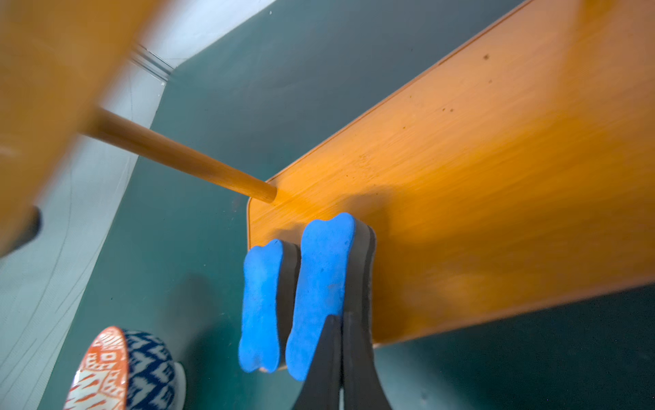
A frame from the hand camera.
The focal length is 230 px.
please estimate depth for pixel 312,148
About 21 centimeters
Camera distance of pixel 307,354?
About 10 centimeters
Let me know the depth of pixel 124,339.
About 17 centimeters
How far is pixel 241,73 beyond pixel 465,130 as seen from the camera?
About 20 centimeters
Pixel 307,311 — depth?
About 11 centimeters
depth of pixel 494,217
About 11 centimeters
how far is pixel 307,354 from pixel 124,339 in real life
About 17 centimeters
